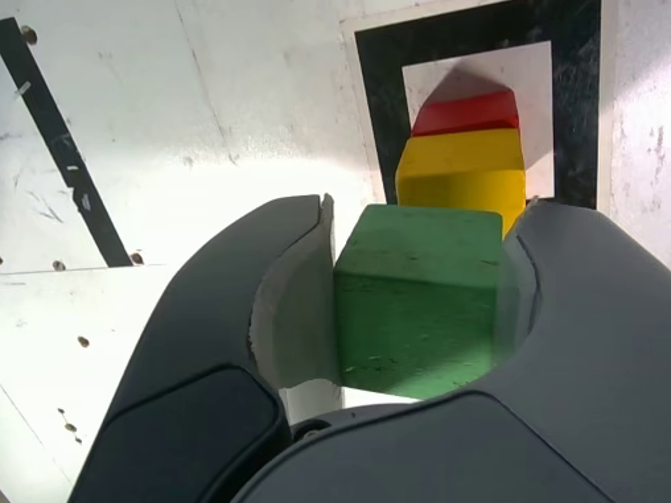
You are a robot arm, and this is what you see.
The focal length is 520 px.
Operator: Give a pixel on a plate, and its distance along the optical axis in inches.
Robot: No plate in view, so I can't say.
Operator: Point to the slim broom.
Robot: I can't see the slim broom here.
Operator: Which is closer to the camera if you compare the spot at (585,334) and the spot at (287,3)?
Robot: the spot at (585,334)
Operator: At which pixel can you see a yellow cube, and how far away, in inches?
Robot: (461,169), 6.5 in
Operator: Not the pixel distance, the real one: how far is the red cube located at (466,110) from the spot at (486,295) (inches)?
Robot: 5.0 in
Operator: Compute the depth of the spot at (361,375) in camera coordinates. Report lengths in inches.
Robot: 4.7 in
